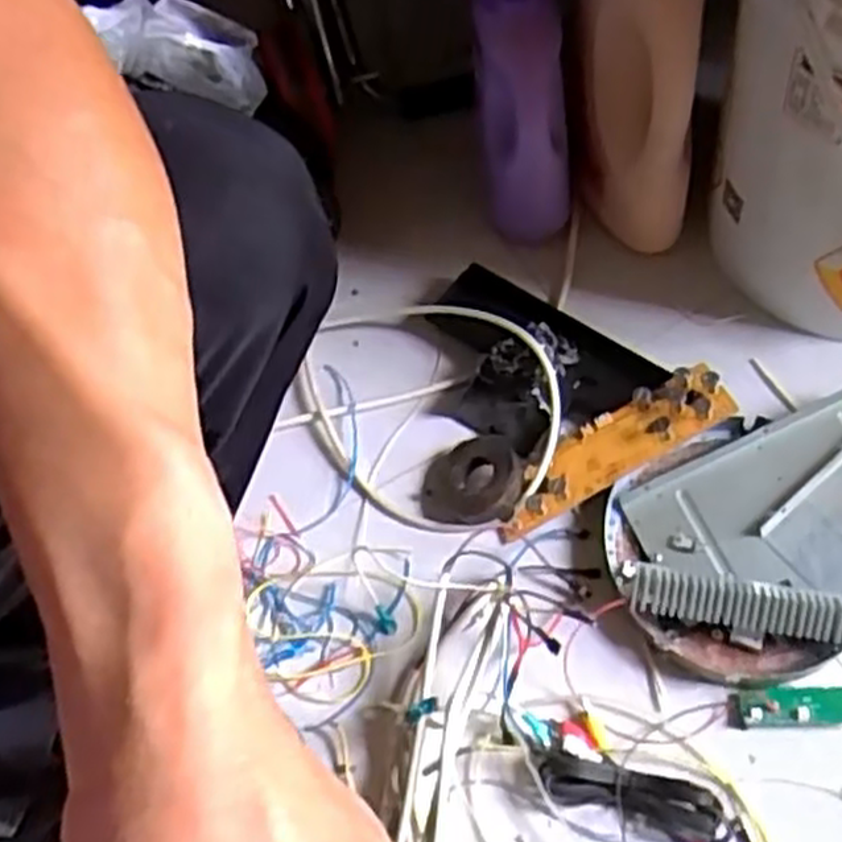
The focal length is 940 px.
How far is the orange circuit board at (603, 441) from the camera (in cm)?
73.6
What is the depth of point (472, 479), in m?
0.72
